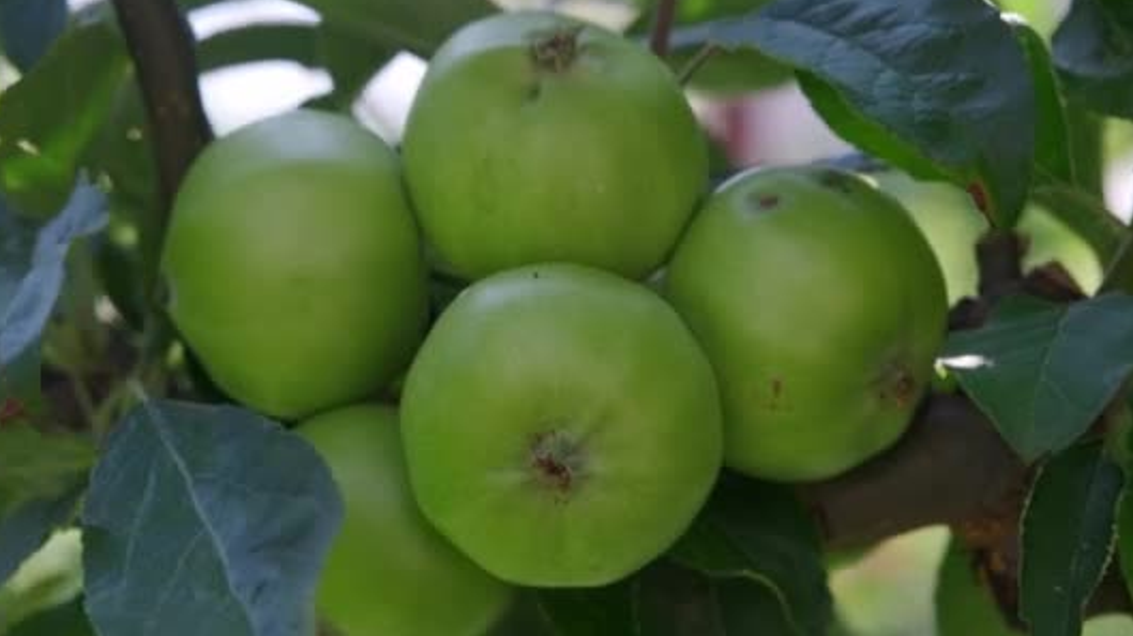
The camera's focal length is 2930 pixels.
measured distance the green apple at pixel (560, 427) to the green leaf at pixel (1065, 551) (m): 0.120
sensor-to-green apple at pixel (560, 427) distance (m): 0.614
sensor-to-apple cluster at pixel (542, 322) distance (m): 0.616
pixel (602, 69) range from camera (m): 0.654
